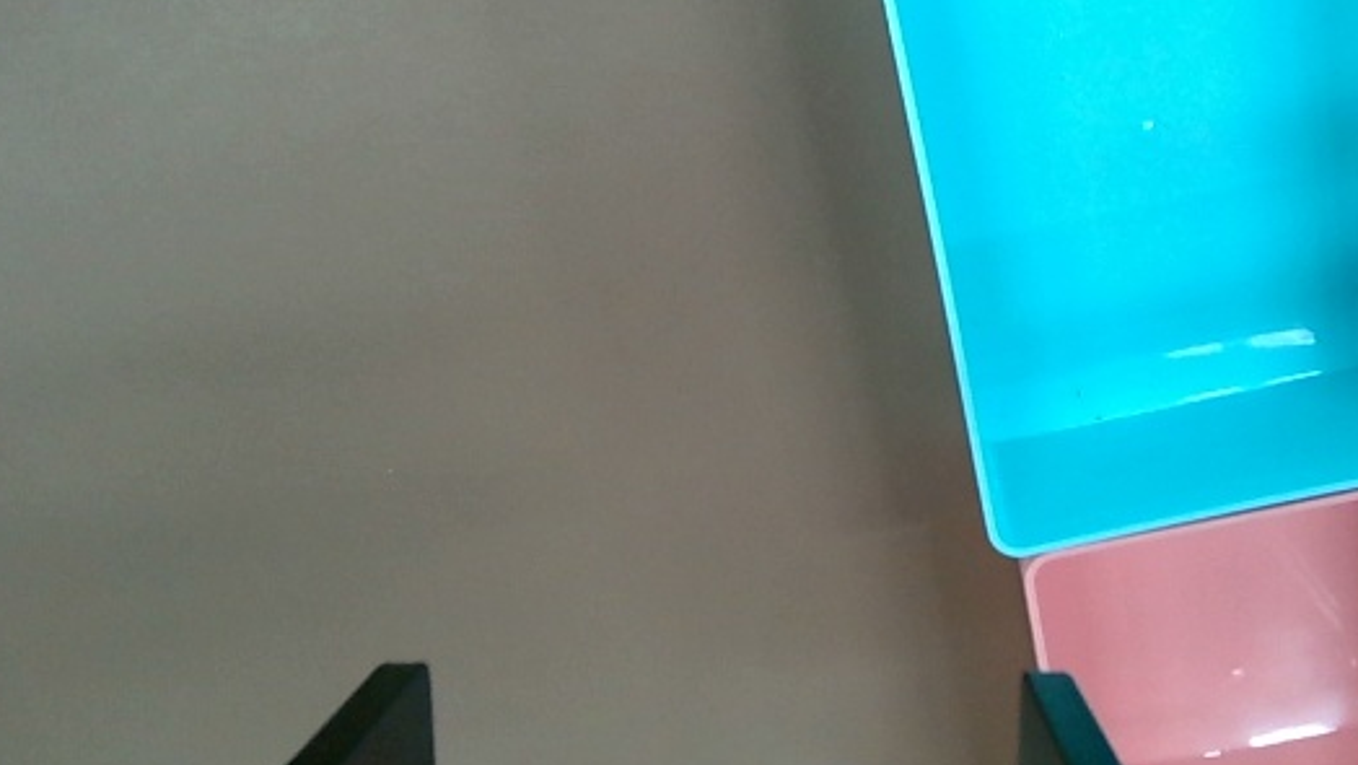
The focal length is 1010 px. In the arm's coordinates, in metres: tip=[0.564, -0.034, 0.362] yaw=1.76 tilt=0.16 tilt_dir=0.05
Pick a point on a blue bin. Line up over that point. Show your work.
Blue bin: pixel (1183, 92)
Going straight down, the gripper lands at: (789, 253)
Gap right in the image ≈ 0.197 m
Gap up in the image ≈ 0.080 m
Image right, in the arm's axes = (cos(yaw), sin(yaw)) = (cos(1.76), sin(1.76)) = (-0.188, 0.982)
Image up, in the arm's axes = (-sin(yaw), cos(yaw)) = (-0.982, -0.188)
Move = gap right × image right + gap up × image up = 0.197 × (-0.188, 0.982) + 0.080 × (-0.982, -0.188) = (-0.116, 0.178) m
New position = tip + move = (0.564, -0.034) + (-0.116, 0.178) = (0.448, 0.144) m
Length of the move = √((-0.116)² + 0.178²) = 0.212 m
Lined up before the move (within 0.02 m)? 0.212 ≥ 0.02, so no
